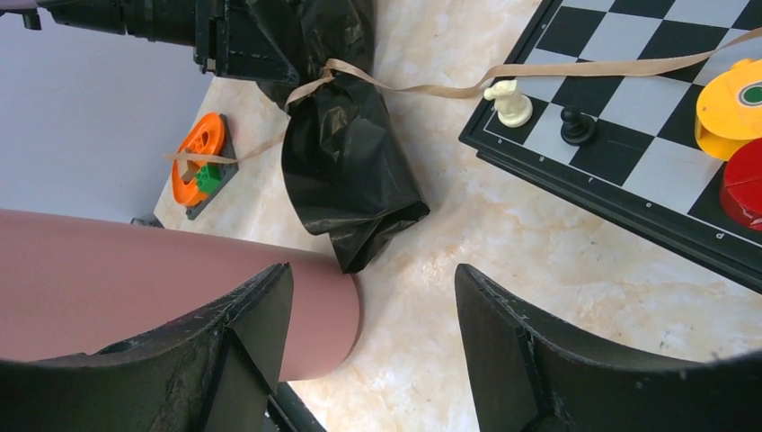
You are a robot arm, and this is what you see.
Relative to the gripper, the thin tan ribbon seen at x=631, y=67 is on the right.
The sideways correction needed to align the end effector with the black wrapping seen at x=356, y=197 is 1.7 cm left.
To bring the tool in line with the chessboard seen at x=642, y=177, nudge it right.
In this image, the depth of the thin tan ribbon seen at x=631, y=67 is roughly 24.6 cm.
